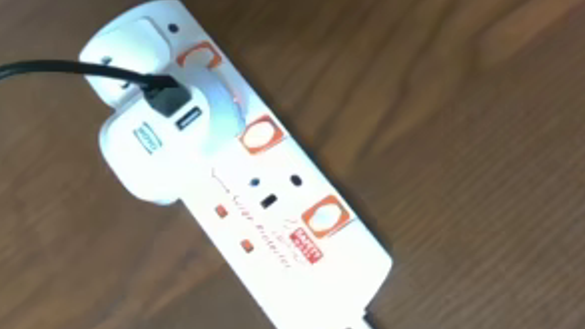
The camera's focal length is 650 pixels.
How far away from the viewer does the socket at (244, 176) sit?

0.336 m

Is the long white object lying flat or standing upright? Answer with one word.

Flat

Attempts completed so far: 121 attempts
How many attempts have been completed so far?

121 attempts

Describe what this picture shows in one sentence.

A white power strip with orange-framed switches lies on a brown wood-grain surface, with white plugs in it and a black cable running off to the left.

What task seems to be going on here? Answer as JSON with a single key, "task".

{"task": "plugging in or unplugging something at a power strip"}

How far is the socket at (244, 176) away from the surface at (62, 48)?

0.150 m

